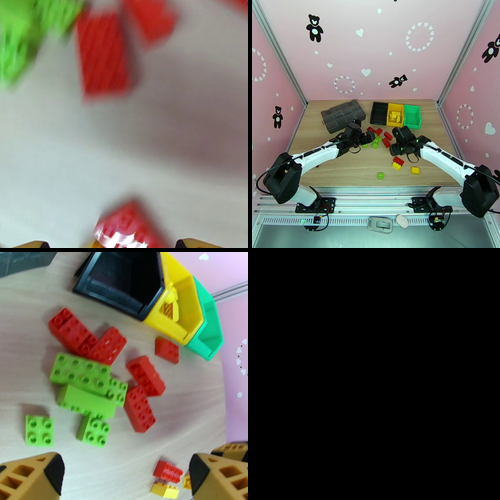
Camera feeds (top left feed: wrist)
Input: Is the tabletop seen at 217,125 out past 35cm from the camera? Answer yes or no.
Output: No.
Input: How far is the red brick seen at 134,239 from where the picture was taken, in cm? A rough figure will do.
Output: Depth: 16cm.
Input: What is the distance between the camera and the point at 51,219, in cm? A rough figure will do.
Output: 19cm.
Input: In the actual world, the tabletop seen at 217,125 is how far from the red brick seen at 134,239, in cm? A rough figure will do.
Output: About 11cm.
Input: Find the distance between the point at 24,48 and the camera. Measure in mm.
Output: Depth: 171mm.
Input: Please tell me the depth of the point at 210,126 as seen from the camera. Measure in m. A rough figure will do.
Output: The depth is 0.18m.
